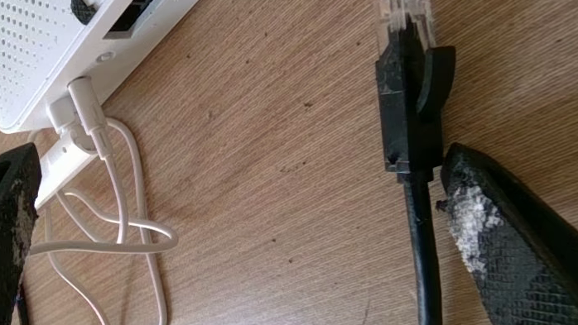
The depth of the spot at (153, 247) is 0.195 m.
The scene depth at the spot at (166, 254) is 0.207 m.
The distance between the lens and the spot at (296, 43) is 0.155 m.
Measured point to point, the spot at (153, 247) and the spot at (166, 254) are 0.012 m apart.
Judging by eye, the spot at (286, 131) is 0.162 m from the camera.
Between the spot at (274, 307) and the spot at (338, 146), the object deeper in the scene is the spot at (274, 307).
From where the picture was taken, the spot at (103, 78) is about 0.190 m away.
